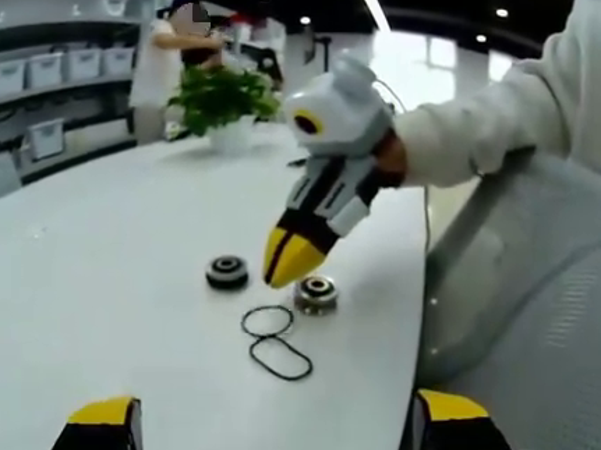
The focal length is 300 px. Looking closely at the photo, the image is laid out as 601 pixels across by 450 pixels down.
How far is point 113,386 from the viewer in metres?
0.159

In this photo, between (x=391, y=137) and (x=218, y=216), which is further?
(x=218, y=216)

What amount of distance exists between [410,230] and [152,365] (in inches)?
15.58

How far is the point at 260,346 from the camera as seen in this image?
217mm

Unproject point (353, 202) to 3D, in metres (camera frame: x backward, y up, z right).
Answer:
(-0.226, 0.018, 0.041)

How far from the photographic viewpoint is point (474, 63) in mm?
3820

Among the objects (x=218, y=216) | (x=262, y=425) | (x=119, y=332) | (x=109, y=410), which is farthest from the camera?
(x=218, y=216)

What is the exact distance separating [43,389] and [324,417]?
0.709ft

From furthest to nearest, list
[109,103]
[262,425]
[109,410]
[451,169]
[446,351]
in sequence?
[109,103], [451,169], [446,351], [262,425], [109,410]

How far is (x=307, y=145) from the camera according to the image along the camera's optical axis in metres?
0.266

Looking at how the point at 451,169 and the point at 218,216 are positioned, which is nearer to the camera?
the point at 451,169

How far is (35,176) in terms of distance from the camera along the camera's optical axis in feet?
5.101

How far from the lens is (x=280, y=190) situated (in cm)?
57.9

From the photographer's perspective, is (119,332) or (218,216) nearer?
(119,332)

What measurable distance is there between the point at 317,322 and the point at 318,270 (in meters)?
0.084

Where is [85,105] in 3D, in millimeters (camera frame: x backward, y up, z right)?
(-2032, 1186, -1904)

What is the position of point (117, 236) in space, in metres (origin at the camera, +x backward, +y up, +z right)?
(-0.374, -0.010, -0.265)

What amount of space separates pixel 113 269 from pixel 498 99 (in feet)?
1.587

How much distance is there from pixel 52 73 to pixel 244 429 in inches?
95.48

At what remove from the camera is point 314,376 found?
0.193m

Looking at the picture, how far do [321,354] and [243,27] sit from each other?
3953mm

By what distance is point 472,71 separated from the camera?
388.3cm

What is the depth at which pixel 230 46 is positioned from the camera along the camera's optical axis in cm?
310.6
